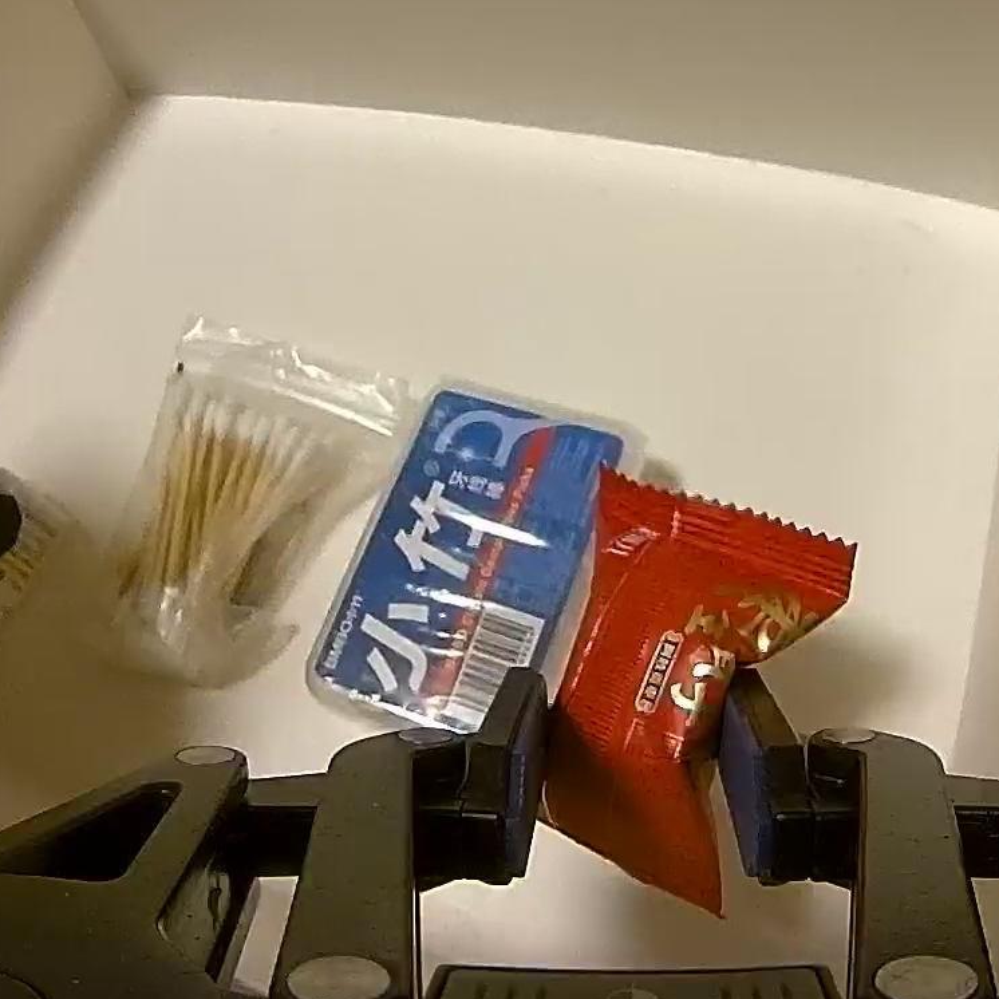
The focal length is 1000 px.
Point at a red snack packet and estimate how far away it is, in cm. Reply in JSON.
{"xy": [702, 666], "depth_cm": 13.5}
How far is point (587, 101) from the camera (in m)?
0.29
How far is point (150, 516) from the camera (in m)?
0.24
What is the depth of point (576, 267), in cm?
28.8
